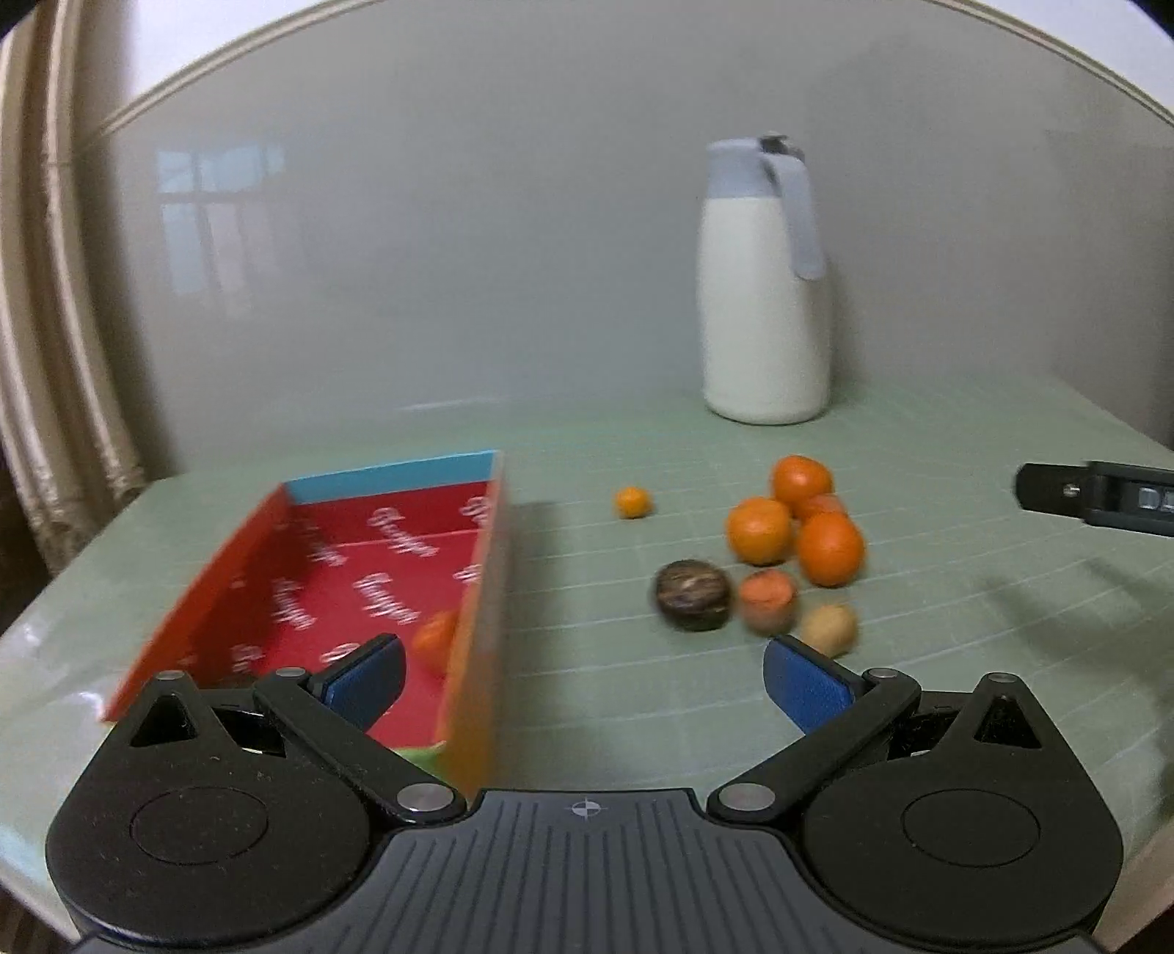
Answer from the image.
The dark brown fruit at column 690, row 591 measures 0.041 m across.
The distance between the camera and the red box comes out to 0.363 m.
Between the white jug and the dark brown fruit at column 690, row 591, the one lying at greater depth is the white jug.
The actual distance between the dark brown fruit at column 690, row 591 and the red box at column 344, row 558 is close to 0.245 m.
